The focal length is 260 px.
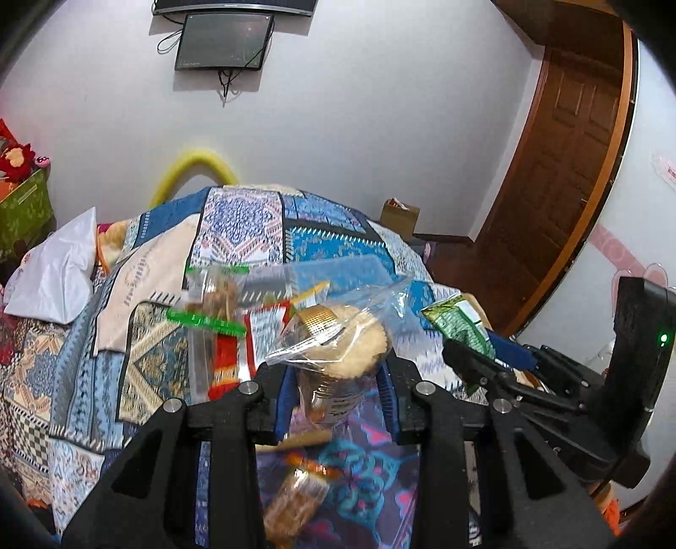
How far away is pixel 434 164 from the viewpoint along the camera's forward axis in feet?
4.995

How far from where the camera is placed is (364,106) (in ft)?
3.767

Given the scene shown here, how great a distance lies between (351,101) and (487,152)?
46.02 inches

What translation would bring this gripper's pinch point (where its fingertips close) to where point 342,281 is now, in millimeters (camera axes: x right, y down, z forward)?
(6, -21, 261)

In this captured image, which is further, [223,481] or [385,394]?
[385,394]

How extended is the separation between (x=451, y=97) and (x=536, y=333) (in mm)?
1430

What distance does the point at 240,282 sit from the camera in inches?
11.49

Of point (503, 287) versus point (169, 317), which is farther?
point (503, 287)

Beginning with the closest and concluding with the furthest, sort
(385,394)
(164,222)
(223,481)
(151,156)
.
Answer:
1. (223,481)
2. (385,394)
3. (164,222)
4. (151,156)

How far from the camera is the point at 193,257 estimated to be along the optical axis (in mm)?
367

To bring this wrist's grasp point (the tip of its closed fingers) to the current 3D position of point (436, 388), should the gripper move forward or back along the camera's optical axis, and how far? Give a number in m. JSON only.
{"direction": "back", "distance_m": 0.055}

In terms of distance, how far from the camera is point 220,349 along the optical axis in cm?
22.0

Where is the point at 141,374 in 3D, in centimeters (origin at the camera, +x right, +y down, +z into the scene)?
(-25.0, 13.0, 24.0)

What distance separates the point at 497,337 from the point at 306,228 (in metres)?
0.402

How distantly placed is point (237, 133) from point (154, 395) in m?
1.174

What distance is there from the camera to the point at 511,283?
1711 millimetres

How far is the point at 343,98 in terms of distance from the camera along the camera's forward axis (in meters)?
1.087

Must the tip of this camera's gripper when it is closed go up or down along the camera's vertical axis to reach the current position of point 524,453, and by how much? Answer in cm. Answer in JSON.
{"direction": "down", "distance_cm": 1.7}

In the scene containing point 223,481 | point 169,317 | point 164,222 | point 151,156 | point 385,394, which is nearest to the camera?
point 223,481

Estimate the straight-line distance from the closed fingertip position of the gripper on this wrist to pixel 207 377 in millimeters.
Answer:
149

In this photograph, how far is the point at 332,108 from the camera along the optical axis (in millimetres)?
1112

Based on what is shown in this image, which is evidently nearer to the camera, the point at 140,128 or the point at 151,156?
the point at 140,128

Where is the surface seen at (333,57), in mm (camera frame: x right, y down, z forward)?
(-24, -1025, 924)

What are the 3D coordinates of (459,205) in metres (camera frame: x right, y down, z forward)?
(0.960, -0.533, 1.851)

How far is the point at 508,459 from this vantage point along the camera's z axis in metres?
0.043

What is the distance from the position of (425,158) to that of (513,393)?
1647mm

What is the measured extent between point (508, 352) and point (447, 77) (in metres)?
1.635
